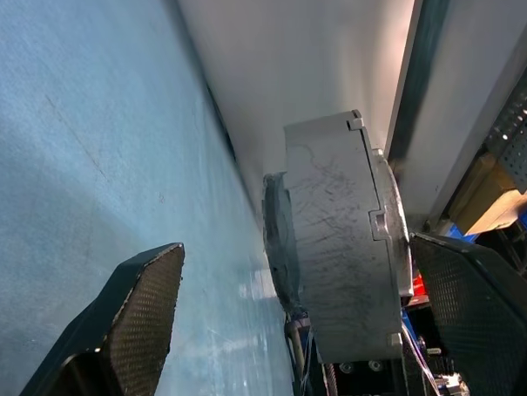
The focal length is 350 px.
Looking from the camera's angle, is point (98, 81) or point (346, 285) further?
point (98, 81)

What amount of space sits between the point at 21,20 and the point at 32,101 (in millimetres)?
36

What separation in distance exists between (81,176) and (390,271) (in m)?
0.138

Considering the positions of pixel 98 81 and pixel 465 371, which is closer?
pixel 465 371

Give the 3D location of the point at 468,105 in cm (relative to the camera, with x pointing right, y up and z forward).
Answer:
(46.6, 20.9, 76.8)

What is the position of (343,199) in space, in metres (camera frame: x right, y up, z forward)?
(0.023, -0.001, 0.098)

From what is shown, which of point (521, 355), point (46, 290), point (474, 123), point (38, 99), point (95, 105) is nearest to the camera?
point (521, 355)

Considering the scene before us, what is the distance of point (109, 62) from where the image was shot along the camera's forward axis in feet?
0.710

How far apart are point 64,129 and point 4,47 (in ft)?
0.121

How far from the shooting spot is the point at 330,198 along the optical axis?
3.91 inches

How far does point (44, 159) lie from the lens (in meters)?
0.135

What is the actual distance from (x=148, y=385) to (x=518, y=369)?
0.075 m

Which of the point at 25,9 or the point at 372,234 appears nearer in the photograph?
the point at 372,234

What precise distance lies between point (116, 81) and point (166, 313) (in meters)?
0.183

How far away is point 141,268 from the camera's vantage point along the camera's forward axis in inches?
3.06

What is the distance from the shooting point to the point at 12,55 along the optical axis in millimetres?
131

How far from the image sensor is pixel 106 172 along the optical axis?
7.16 inches

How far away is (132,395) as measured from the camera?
0.221ft

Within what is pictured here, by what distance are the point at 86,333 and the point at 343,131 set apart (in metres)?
0.094

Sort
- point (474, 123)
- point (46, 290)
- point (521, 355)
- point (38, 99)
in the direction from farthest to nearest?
point (474, 123) → point (38, 99) → point (46, 290) → point (521, 355)

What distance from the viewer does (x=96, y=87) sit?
7.58 inches

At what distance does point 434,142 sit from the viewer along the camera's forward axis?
0.834 metres

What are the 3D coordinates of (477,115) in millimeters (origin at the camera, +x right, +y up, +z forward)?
(500, 193, 790)
